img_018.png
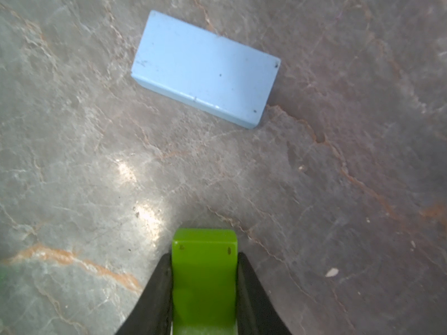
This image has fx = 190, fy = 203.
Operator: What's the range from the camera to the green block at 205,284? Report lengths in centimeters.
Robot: 8.6 cm.
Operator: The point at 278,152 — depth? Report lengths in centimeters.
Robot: 10.0 cm.
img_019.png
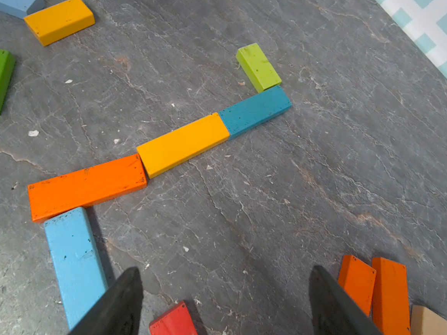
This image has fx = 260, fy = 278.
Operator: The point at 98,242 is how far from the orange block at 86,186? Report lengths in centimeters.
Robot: 4.6 cm.
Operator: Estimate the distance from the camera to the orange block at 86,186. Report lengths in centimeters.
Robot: 22.6 cm.
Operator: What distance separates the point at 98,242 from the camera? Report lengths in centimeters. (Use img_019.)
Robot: 22.8 cm.
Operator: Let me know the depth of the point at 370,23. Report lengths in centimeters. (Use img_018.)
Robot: 10.0 cm.
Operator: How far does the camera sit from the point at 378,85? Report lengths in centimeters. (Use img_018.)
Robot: 10.2 cm.
